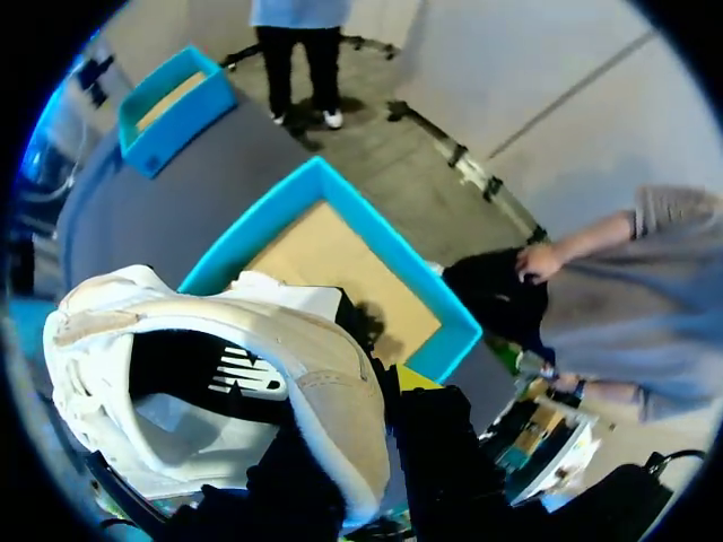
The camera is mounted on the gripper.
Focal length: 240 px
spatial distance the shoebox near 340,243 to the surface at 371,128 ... 50.0 inches
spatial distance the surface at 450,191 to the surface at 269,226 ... 50.9 inches
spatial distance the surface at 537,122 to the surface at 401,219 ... 37.2 inches
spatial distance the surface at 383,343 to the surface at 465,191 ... 52.1 inches
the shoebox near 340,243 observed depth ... 17.6 inches
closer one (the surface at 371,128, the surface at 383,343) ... The surface at 383,343
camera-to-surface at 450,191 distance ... 54.8 inches
